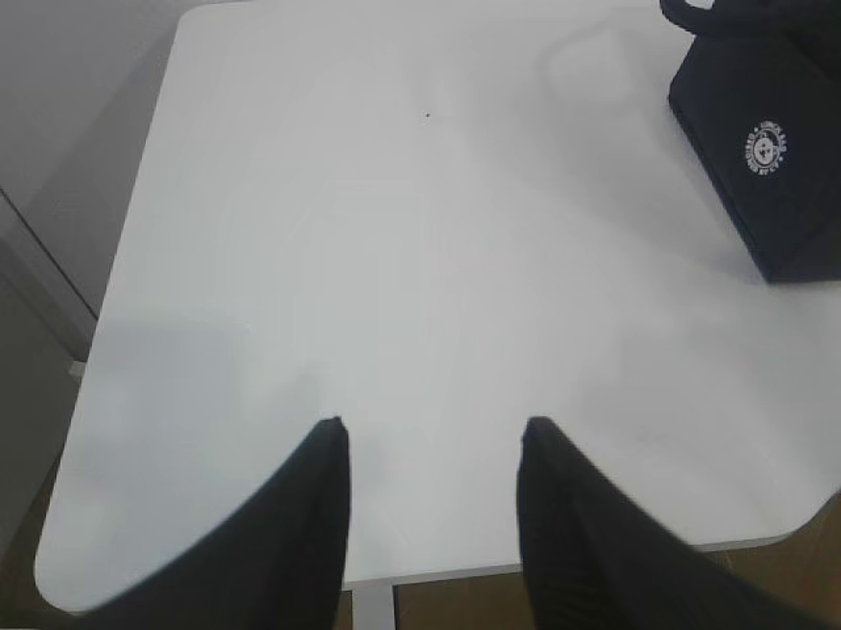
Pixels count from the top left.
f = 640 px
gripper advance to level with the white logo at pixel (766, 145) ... 334 millimetres.
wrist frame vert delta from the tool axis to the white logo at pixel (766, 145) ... Up 14 millimetres.
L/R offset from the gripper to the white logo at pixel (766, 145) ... Right 220 millimetres.
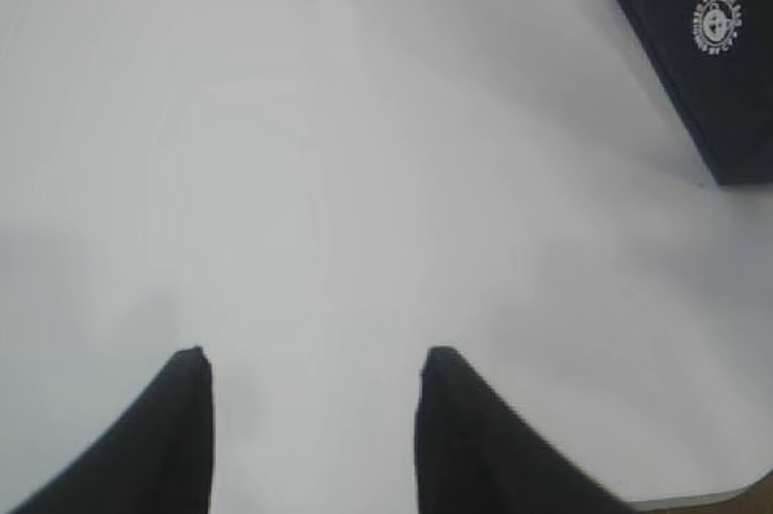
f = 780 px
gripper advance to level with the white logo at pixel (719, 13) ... 332 millimetres.
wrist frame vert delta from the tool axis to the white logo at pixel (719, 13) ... Up 17 millimetres.
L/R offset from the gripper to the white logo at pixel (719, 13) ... Right 221 millimetres.
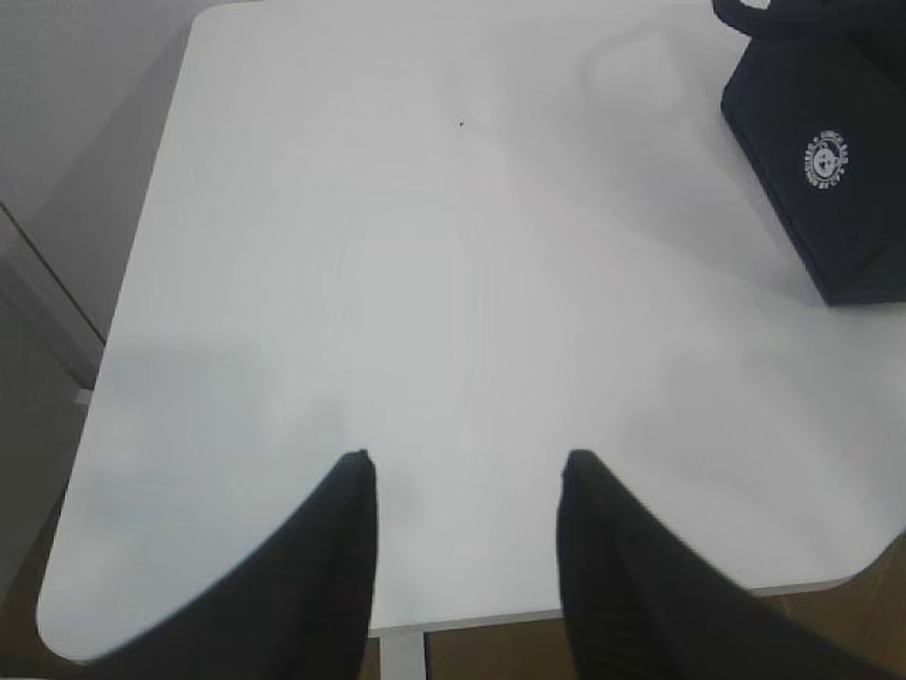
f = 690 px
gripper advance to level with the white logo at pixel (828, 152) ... 331 millimetres.
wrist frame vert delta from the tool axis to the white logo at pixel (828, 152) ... Up 17 millimetres.
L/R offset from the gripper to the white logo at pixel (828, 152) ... Right 220 millimetres.
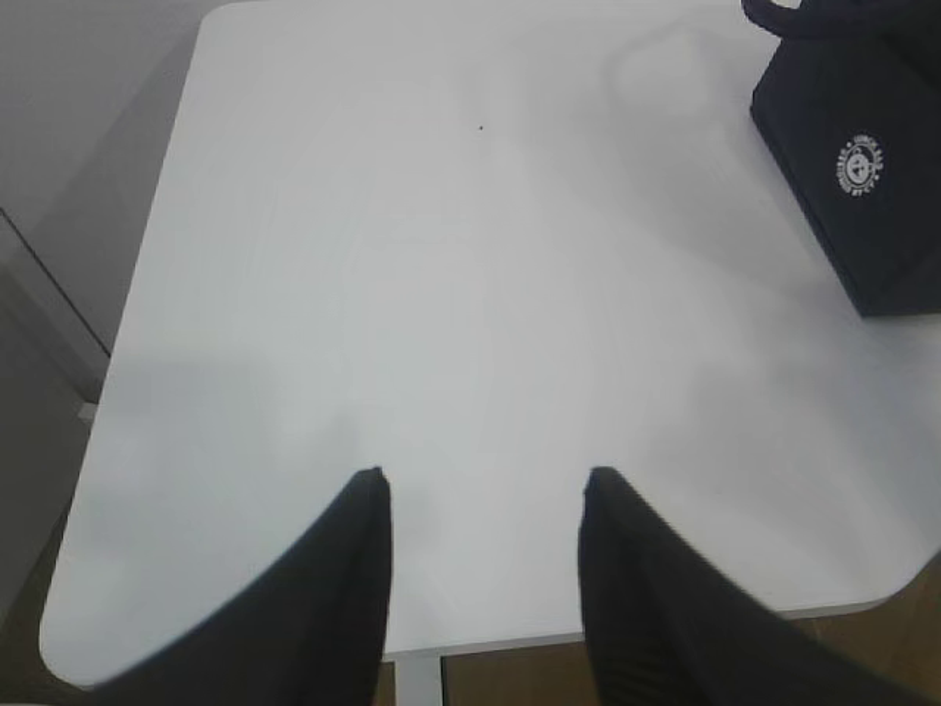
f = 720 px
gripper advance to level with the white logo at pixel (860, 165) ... 332 millimetres.
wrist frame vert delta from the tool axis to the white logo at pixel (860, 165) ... Up 13 millimetres.
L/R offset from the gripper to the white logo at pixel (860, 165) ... Right 221 millimetres.
